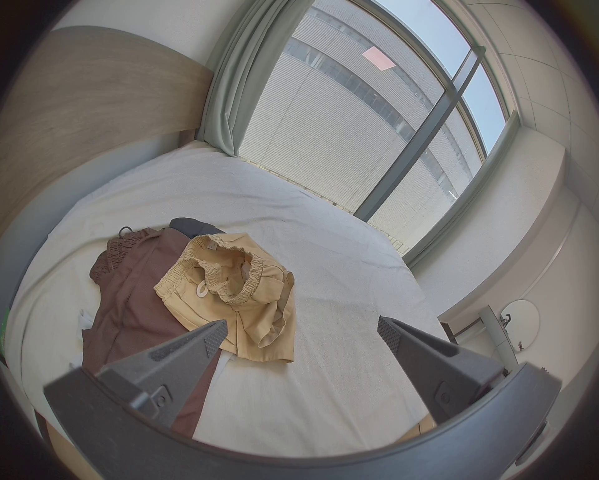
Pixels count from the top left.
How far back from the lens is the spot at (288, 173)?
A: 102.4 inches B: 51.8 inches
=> B
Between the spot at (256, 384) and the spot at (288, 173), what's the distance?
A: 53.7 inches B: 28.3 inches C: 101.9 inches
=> A
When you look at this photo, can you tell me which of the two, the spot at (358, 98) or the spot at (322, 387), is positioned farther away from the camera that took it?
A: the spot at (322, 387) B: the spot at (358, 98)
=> B
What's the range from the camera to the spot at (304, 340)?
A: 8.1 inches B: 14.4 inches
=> B
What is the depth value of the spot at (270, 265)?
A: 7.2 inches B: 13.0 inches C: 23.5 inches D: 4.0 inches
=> B
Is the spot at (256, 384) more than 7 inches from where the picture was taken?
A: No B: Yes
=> B
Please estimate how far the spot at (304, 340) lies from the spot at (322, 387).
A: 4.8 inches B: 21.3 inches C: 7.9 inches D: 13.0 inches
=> A
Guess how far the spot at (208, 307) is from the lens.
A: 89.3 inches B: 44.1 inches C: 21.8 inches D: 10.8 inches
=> D
